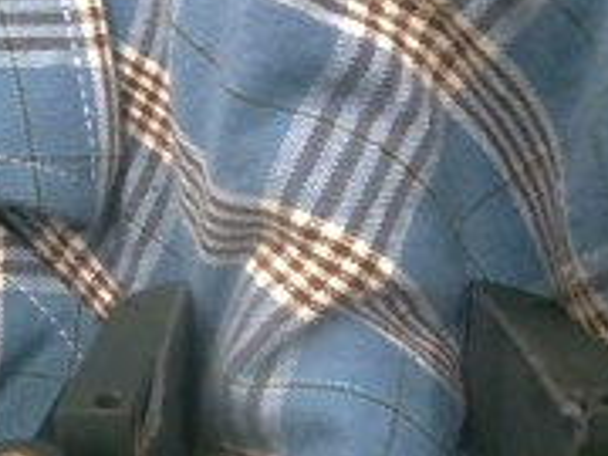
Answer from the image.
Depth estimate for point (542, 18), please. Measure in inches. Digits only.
3.5

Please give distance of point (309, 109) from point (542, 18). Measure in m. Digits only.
0.029

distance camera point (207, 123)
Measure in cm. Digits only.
10.1

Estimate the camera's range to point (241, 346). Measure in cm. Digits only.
9.7

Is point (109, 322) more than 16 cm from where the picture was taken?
No.

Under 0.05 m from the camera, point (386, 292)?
No.

